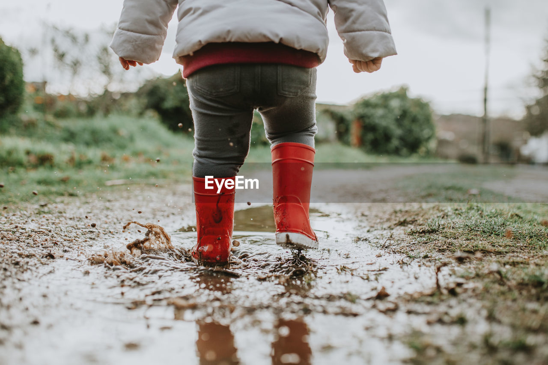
Input: Say the depth of the gray jeans @ (238, 106).
A) 46.0 cm B) 193.1 cm C) 94.2 cm D) 22.4 cm
Output: C) 94.2 cm
Input: Distance of the jacket cuff @ (368, 46) from camera < 180 cm?
A) No B) Yes
Output: B) Yes
Input: What's the as-the-crow-flies distance from the red sweater hem @ (246, 55) to the point at (286, 116)?
A) 29.6 cm B) 3.3 cm C) 14.3 cm D) 6.9 cm
Output: C) 14.3 cm
Input: For this image, determine the depth of the red sweater hem @ (246, 55).
A) 89.3 cm B) 54.9 cm
Output: A) 89.3 cm
Input: The red rubber boot @ (293, 194) is how far from the camera?
A) 49.8 cm B) 98.2 cm
Output: B) 98.2 cm
Input: Please tell me the depth of the point at (298, 12) as seen from the camera.
A) 90.5 cm B) 52.5 cm
Output: A) 90.5 cm
Input: Quick one: depth of the point at (234, 158)?
A) 61.9 cm B) 153.2 cm C) 39.3 cm D) 97.4 cm
Output: D) 97.4 cm
Input: If you stretched a string from the red rubber boot @ (293, 194) straight to the gray jeans @ (238, 106), how long would it be?
A) 18.3 cm B) 38.4 cm
Output: A) 18.3 cm
